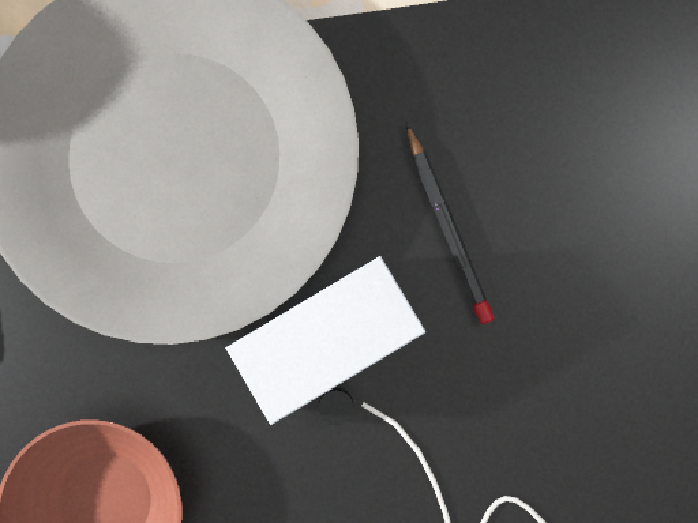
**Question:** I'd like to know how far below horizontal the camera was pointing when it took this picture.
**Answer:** 87 degrees

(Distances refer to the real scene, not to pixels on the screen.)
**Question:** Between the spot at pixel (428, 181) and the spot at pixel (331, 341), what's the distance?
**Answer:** 4.8 inches

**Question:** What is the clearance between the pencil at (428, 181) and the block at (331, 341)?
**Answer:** 1.4 inches

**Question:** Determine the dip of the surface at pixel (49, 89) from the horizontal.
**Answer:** 26 degrees

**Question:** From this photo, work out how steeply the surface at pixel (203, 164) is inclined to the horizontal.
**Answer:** 0 degrees

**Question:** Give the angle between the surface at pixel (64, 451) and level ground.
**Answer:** 43 degrees

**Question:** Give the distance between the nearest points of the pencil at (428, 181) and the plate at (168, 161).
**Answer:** 1.4 inches

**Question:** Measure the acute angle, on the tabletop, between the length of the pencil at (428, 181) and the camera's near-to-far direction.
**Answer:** 17 degrees

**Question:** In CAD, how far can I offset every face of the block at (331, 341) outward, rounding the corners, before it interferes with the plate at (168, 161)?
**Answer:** 0.2 inches

